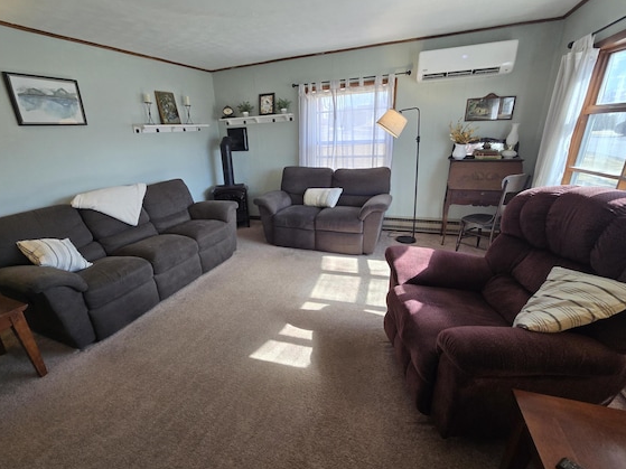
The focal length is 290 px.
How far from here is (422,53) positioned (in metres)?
3.35

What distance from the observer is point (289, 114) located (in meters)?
4.17

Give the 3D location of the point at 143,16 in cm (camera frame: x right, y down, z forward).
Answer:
(-142, -182, 233)

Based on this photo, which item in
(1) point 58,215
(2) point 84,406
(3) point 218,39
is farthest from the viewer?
(3) point 218,39

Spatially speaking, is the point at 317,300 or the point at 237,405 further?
the point at 317,300

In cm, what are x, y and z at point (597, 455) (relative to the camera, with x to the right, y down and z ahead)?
(82, 64, 87)

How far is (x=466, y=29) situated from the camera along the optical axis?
3306 millimetres

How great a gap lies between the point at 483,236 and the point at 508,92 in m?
1.72

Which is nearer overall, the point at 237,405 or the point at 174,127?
the point at 237,405

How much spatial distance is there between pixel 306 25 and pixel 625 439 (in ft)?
11.2

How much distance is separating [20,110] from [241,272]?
7.85 ft

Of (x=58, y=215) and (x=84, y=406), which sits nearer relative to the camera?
(x=84, y=406)

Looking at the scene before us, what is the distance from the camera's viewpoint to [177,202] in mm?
3382

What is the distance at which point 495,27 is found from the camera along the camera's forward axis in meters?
3.29

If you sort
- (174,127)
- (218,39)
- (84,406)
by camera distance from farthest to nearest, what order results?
1. (174,127)
2. (218,39)
3. (84,406)

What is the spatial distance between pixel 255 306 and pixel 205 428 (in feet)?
3.64

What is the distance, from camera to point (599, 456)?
870 millimetres

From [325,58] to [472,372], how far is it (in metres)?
4.02

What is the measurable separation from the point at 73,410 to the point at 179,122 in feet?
11.8

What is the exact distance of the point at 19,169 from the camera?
7.63 feet

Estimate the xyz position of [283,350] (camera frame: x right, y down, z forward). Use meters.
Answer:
(-0.21, 0.80, 1.94)

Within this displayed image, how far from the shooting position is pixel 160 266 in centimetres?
243

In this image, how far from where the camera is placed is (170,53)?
3.37 m
